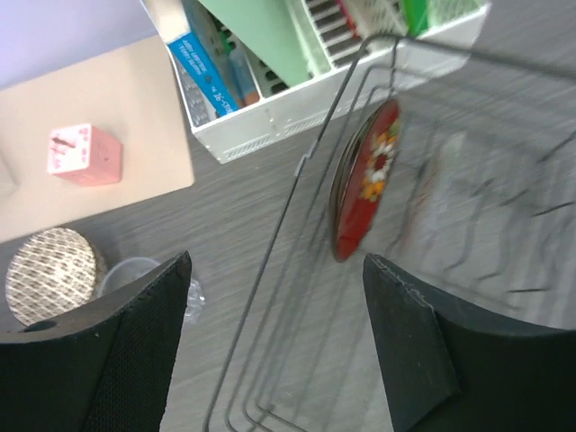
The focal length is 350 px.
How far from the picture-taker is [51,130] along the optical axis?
0.510 meters

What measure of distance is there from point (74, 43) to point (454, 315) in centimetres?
60.9

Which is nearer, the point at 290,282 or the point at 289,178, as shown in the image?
the point at 290,282

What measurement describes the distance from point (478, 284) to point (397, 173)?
149mm

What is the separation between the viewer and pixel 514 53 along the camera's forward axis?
1.375 ft

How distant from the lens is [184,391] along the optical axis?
39.7cm

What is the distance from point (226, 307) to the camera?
16.21 inches

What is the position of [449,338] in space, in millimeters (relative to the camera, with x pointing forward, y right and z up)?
(76, 35, -26)

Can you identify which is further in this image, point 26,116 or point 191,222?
point 26,116

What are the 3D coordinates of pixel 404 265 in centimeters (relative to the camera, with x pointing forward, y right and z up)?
(38.5, 12.6, -5.2)

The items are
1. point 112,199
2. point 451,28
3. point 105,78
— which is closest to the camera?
point 451,28

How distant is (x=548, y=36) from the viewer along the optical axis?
1.366 feet

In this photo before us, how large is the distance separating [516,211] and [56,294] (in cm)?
54.6

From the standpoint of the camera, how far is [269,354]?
1.281 ft

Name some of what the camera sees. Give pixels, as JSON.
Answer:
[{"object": "dish rack", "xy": [301, 166]}]

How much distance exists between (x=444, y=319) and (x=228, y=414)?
14.50 inches

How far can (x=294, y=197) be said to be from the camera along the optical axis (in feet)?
1.403

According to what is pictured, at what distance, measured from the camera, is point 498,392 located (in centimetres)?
6.2
